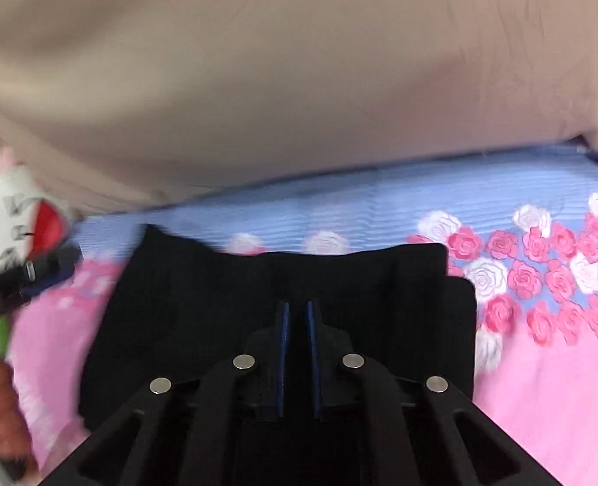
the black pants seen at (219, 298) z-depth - 20.0 cm
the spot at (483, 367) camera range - 13.7 cm
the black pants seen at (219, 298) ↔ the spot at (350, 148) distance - 18.0 cm
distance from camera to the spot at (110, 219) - 54.0 cm
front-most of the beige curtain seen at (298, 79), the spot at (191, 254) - The beige curtain seen at (298, 79)
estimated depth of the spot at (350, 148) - 24.5 cm
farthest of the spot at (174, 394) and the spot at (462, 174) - The spot at (462, 174)
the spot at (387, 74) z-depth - 14.9 cm
